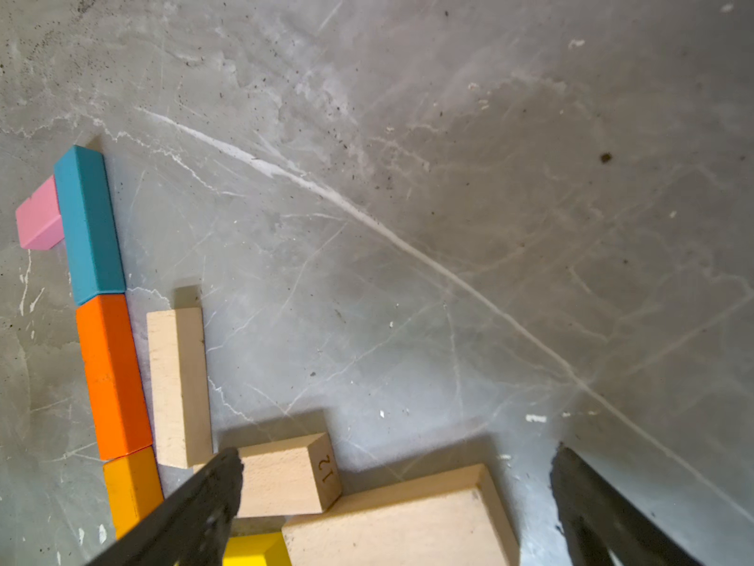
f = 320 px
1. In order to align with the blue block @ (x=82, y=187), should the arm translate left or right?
left
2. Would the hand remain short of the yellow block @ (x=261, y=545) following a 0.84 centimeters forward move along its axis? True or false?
true
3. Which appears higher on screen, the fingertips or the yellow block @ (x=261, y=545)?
the fingertips
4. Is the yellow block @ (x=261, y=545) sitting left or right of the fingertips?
left
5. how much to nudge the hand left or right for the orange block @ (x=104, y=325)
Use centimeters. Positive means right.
-17.3
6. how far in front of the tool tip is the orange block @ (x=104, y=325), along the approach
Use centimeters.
9.7
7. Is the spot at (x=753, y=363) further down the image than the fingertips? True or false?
false
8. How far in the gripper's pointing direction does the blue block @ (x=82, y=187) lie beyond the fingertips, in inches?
5.5
